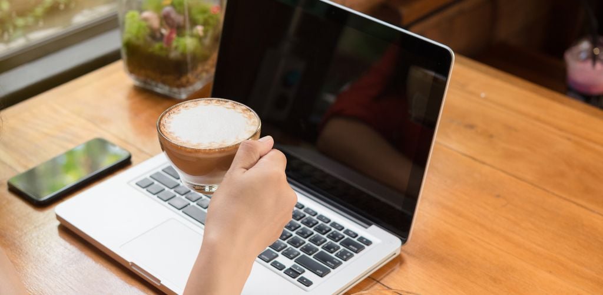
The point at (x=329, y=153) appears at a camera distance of one hundred eleven centimetres.
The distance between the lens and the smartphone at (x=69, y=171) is one hundred sixteen centimetres.
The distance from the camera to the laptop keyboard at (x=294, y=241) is one hundred four centimetres.
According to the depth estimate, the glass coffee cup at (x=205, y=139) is ninety-one centimetres from the camera.
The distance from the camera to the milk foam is ninety-three centimetres.
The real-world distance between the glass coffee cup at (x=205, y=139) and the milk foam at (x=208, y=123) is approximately two centimetres.
